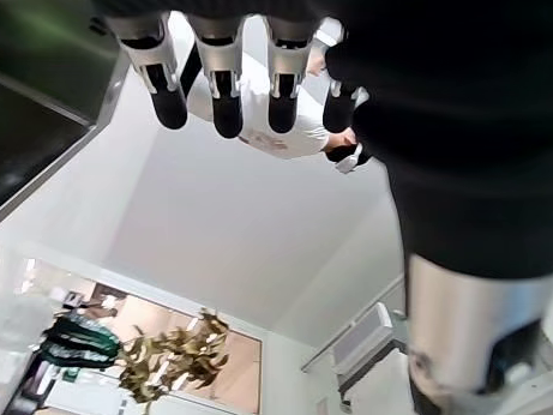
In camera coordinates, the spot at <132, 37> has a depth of five inches.
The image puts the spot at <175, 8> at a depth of three inches.
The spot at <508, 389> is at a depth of three inches.
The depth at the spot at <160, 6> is three inches.
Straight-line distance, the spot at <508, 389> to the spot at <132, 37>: five inches.
